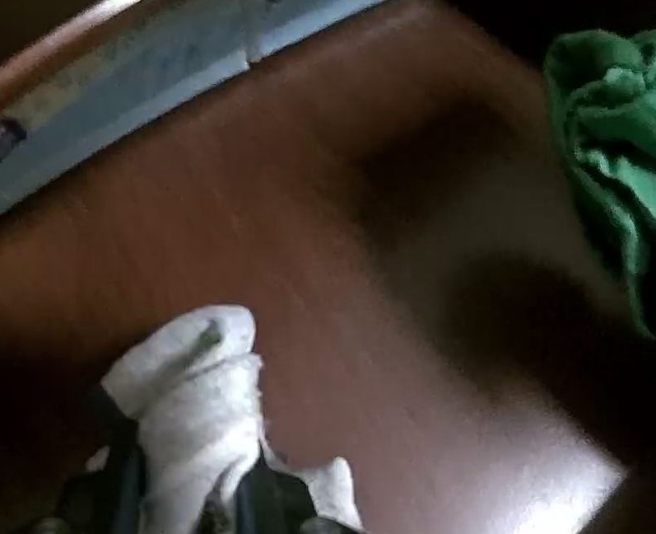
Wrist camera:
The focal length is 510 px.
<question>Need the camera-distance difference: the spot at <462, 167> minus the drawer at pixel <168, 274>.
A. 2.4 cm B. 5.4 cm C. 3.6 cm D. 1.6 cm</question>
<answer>C. 3.6 cm</answer>
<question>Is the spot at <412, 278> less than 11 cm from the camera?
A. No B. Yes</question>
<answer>A. No</answer>
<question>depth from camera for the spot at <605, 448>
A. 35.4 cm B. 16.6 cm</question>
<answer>B. 16.6 cm</answer>
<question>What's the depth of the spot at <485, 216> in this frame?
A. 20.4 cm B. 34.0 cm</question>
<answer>A. 20.4 cm</answer>
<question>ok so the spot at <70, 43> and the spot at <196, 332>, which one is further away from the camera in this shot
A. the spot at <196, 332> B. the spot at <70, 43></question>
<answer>A. the spot at <196, 332></answer>
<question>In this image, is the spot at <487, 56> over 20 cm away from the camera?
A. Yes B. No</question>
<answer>A. Yes</answer>
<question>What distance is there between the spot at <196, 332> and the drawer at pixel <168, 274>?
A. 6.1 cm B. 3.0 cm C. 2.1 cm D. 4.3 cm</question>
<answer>A. 6.1 cm</answer>
